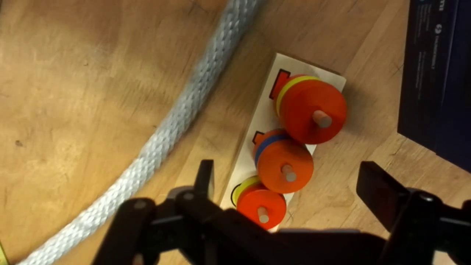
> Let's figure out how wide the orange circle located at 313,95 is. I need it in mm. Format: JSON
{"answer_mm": 38}
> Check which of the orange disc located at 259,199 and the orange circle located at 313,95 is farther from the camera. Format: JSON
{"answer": "orange disc"}
